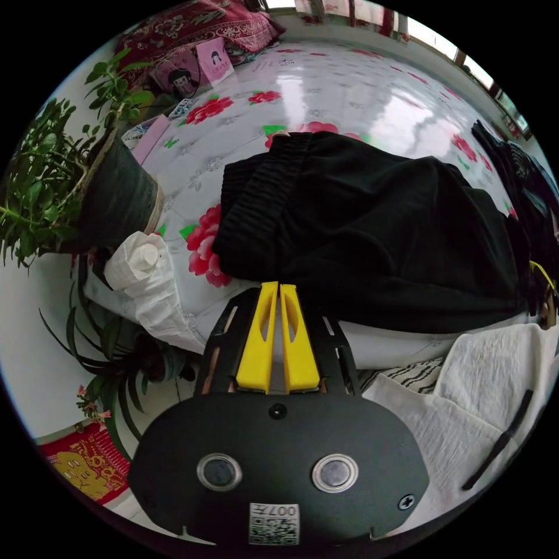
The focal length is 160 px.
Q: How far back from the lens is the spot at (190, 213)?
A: around 20.7 centimetres
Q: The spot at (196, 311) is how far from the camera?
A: around 19.0 centimetres
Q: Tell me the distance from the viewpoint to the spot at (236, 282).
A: around 18.6 centimetres
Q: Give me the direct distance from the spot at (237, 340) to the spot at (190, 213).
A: around 21.7 centimetres
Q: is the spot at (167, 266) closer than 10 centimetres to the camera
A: no
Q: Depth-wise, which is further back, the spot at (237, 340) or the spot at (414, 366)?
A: the spot at (414, 366)
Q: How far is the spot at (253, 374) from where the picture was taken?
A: around 6.3 centimetres
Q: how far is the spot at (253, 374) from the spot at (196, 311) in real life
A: around 15.9 centimetres
